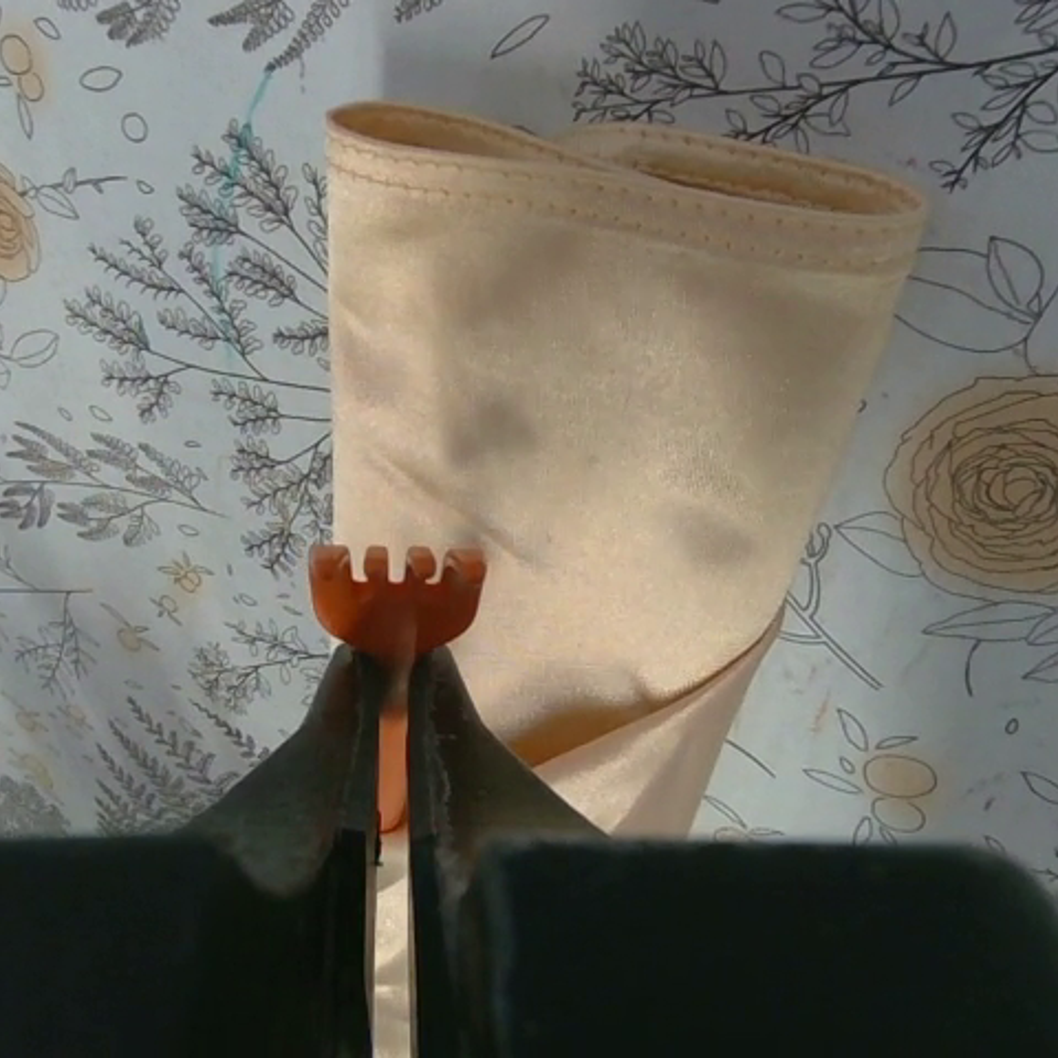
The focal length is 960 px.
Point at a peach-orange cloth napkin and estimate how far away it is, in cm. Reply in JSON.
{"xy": [616, 292], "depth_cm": 14.0}
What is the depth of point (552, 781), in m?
0.191
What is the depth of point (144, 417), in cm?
23.5
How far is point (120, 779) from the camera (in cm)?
33.4
